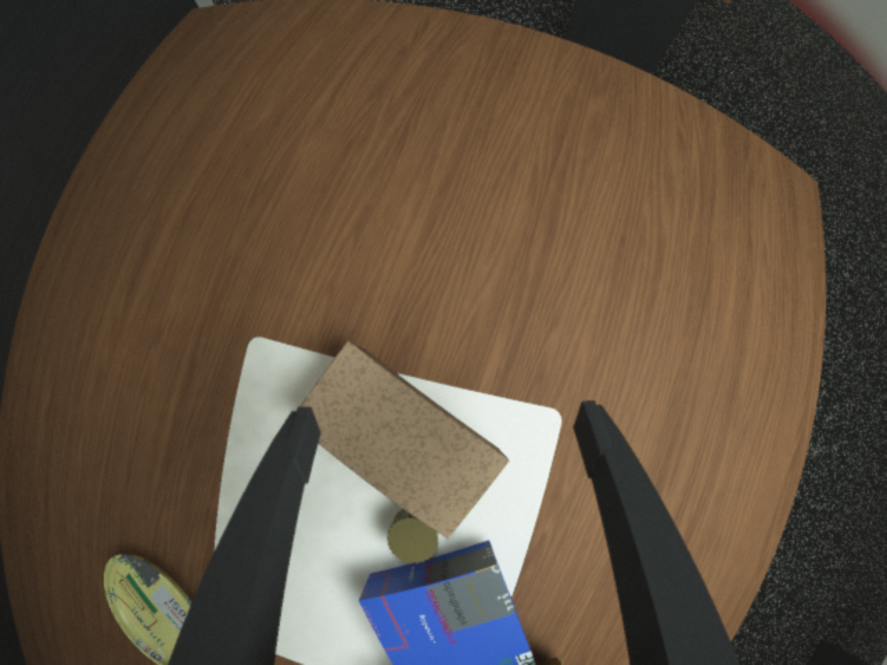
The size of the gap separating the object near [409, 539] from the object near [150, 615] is 21.0 centimeters.
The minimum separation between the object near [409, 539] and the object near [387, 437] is 0.6 centimeters.
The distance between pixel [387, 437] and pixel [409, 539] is 7.8 centimeters.
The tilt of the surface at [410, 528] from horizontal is 0°.
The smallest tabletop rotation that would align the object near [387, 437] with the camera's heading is 52°.
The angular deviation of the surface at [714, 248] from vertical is 90°.
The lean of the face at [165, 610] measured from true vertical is 90°.
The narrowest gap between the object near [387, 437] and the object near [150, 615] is 22.2 centimeters.
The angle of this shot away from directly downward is 8°.
